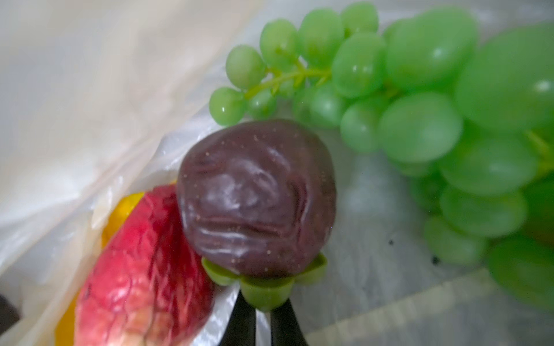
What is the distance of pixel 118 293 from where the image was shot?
66 millimetres

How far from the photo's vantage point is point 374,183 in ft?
0.30

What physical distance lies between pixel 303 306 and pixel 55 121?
0.743 ft

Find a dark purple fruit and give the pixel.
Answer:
(257, 197)

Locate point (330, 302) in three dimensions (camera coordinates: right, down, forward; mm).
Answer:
(30, 56, 89)

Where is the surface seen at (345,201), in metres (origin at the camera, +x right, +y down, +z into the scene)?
(0.040, 0.013, 0.095)

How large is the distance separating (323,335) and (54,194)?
196 millimetres

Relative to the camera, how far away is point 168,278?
0.236 ft

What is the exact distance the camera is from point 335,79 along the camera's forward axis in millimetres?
68

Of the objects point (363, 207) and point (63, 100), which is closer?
point (363, 207)

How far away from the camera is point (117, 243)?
0.07 meters

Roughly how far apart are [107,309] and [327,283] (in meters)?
0.09

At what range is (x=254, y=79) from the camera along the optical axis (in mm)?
89

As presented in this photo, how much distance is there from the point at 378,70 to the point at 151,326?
109 mm

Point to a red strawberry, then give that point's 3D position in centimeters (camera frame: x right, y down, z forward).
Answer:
(143,263), at (-4.3, 3.0, 6.9)

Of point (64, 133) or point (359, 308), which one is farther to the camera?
point (64, 133)

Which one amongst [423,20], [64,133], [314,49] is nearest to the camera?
[423,20]

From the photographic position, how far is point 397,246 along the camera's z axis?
87mm

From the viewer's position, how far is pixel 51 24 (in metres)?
0.19
